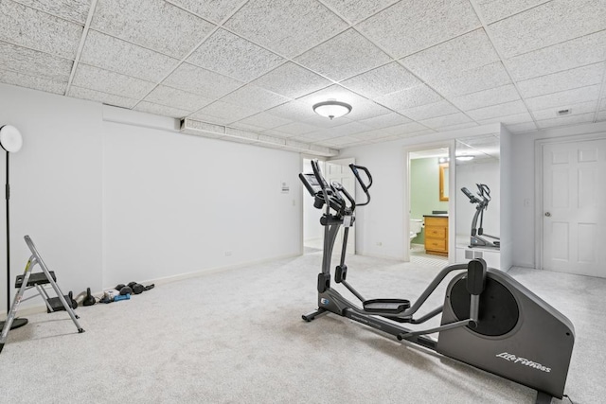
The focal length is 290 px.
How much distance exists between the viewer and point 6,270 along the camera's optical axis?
9.59 feet

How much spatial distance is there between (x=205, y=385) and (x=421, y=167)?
7116mm

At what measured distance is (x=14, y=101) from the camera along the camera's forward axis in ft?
9.70

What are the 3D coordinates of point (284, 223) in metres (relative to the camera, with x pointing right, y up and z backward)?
(-0.38, -0.45, -5.91)

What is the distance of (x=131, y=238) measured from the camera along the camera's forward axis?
3900 mm

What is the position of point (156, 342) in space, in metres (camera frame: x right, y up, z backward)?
(-1.24, -1.18, -2.43)

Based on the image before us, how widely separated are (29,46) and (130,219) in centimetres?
224

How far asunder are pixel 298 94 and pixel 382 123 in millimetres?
1760

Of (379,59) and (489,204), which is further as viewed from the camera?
(489,204)

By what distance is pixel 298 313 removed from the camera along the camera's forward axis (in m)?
3.02

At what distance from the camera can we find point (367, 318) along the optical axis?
102 inches

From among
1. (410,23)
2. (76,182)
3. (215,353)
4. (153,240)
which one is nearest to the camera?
(410,23)

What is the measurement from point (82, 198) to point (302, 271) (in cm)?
319

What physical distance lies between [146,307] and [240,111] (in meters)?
2.61

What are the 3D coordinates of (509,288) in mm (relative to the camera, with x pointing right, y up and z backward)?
(1319, -549, -1835)

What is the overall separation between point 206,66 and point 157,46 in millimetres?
423

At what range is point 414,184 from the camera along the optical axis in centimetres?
768

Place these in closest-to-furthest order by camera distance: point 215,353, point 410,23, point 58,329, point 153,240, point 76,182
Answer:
point 410,23, point 215,353, point 58,329, point 76,182, point 153,240

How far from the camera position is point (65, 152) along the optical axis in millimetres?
3271

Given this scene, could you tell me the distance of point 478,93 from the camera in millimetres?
3139

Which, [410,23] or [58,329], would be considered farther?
[58,329]

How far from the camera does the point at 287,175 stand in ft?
19.6

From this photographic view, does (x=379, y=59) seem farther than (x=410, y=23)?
Yes
